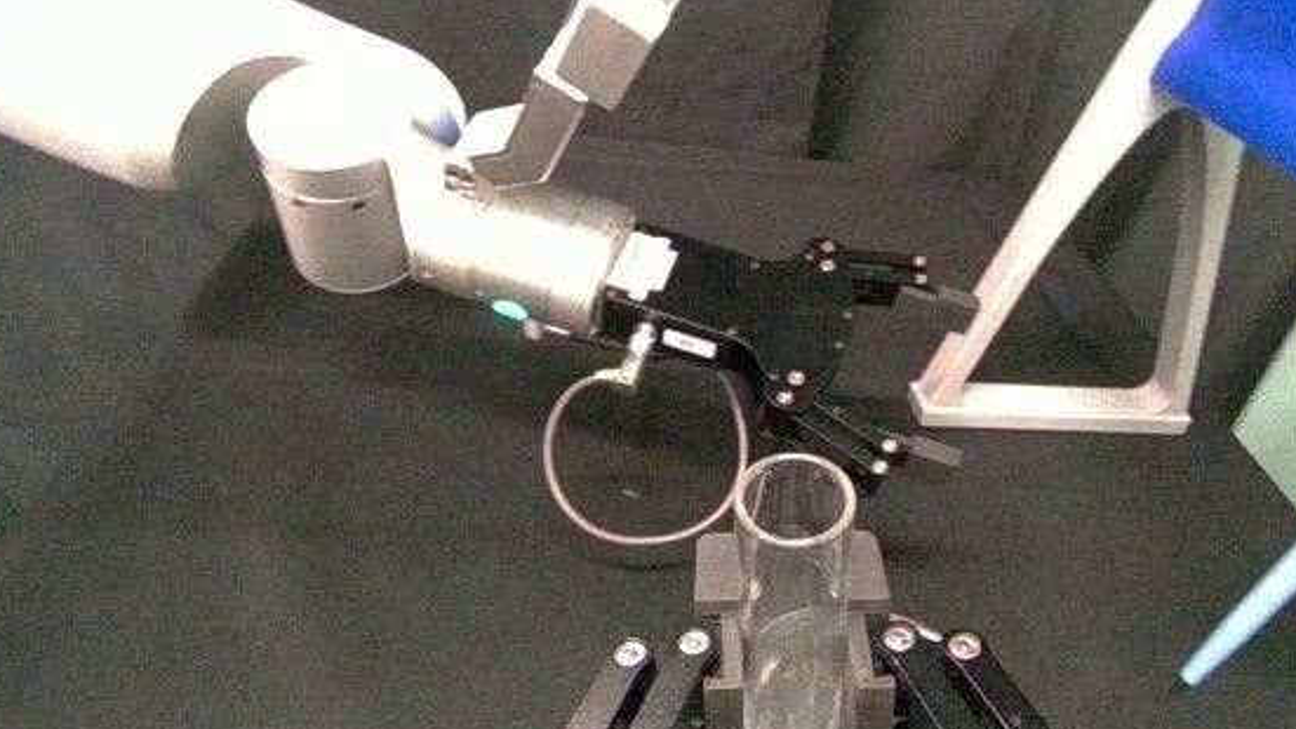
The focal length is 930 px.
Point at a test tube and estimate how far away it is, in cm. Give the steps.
Position in the image: (796, 502)
Endpoints: (742, 602), (847, 602)
Span in the image = 847 - 742 = 105 px
Physical span ≈ 1.9 cm
Distance = focal length * physical span / span in the image = 930 * 1.9 / 105 = 16.8 cm
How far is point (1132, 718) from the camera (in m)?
0.376
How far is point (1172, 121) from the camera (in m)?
0.849
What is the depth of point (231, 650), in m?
0.341
